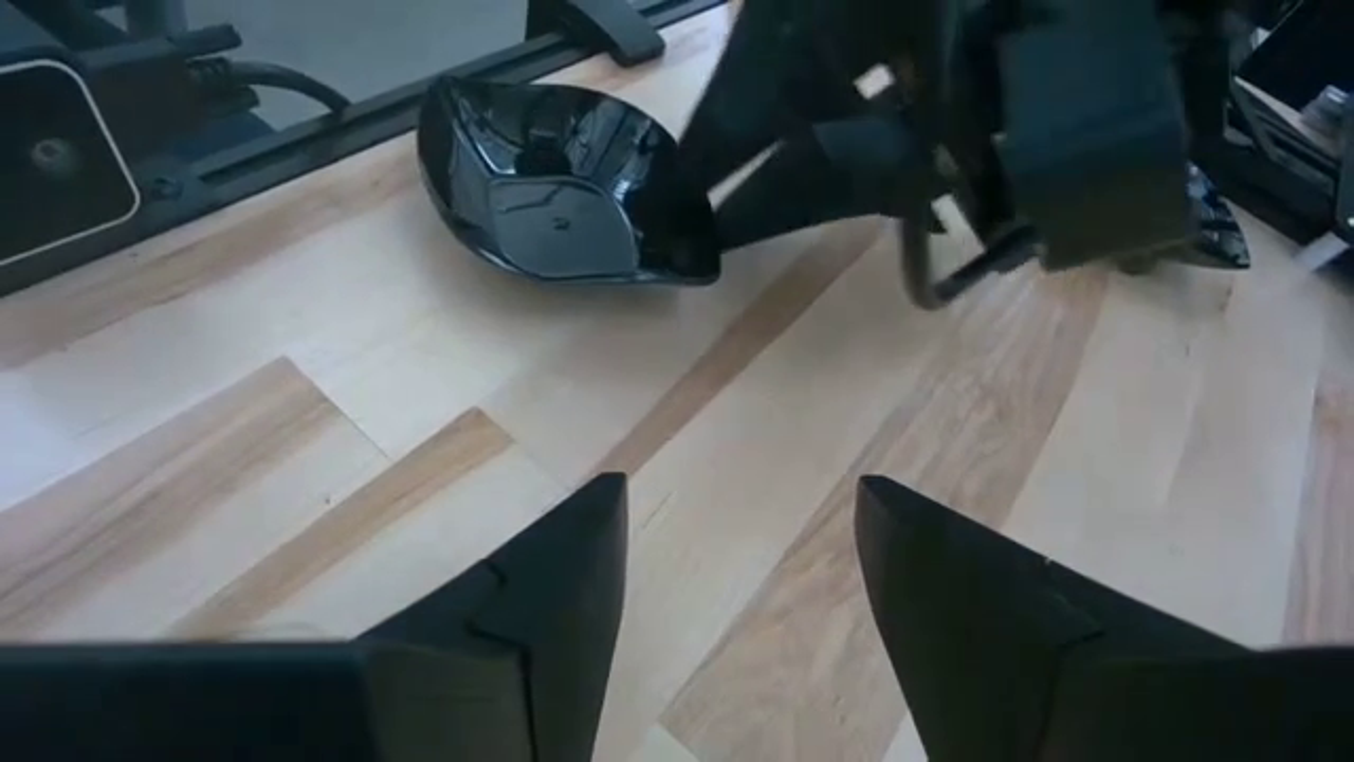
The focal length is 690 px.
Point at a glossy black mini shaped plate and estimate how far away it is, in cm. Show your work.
Pixel: (555, 174)
Endpoints: (423, 174), (685, 191)
Apparent span = sqrt((685 - 423)**2 + (191 - 174)**2) = 263 px
True span ~ 7.6 cm
Depth = focal length * true span / apparent span = 690 * 7.6 / 263 = 19.9 cm
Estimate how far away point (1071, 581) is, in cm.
7.0
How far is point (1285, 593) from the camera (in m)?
0.21
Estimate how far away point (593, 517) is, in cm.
8.7
